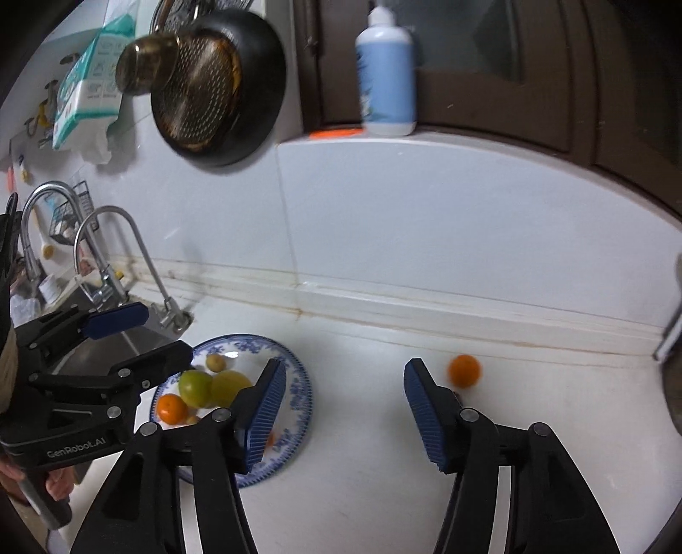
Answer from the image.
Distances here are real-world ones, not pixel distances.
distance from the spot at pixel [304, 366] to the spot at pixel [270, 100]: 32 centimeters
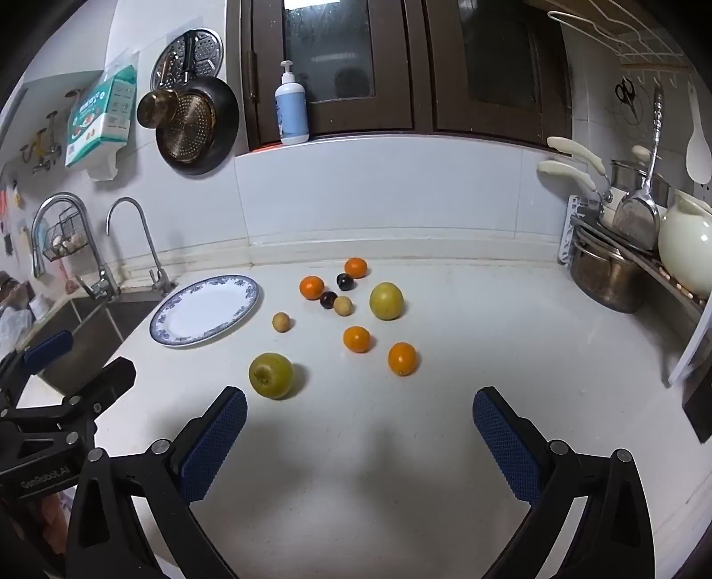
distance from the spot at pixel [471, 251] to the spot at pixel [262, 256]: 45 centimeters
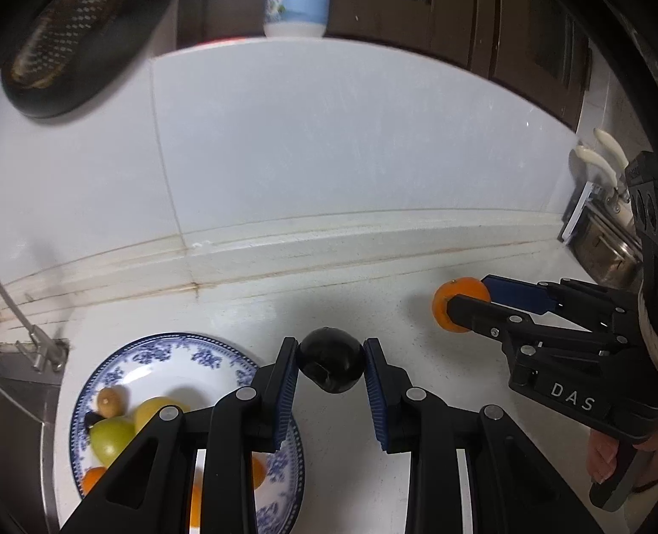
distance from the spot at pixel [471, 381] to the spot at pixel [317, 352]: 18 centimeters
